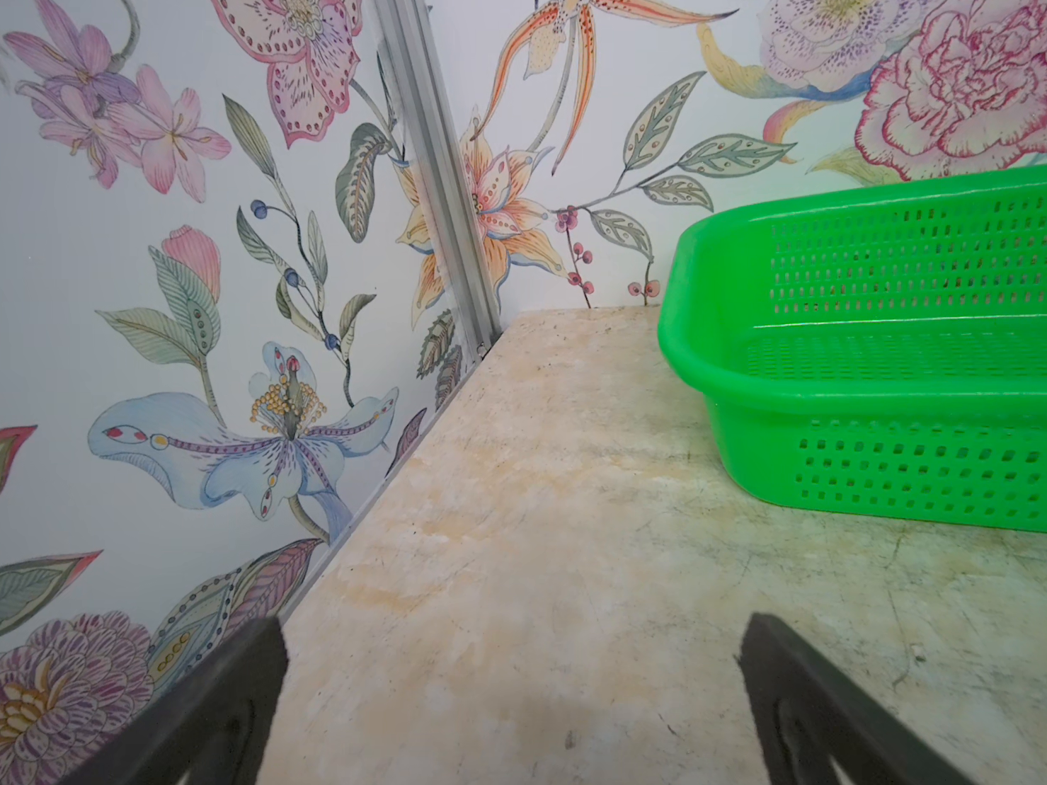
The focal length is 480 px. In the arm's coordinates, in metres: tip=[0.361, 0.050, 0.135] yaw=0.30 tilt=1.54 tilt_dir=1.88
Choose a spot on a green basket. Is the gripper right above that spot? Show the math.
Green basket: pixel (934, 343)
Going straight down, the gripper lands: below the image
Offset right in the image ~ 0.286 m
Offset up in the image ~ 0.254 m
Image right, in the arm's axes = (cos(yaw), sin(yaw)) = (cos(0.30), sin(0.30)) = (0.955, 0.296)
Image up, in the arm's axes = (-sin(yaw), cos(yaw)) = (-0.296, 0.955)
Move = offset right * image right + offset up * image up = 0.286 * (0.955, 0.296) + 0.254 * (-0.296, 0.955) = (0.198, 0.327) m
New position = tip + move = (0.361, 0.050) + (0.198, 0.327) = (0.559, 0.377) m
Distance to move = sqrt(0.198**2 + 0.327**2) = 0.382 m
Lined up (within 0.02 m)? 0.382 >= 0.02, so no
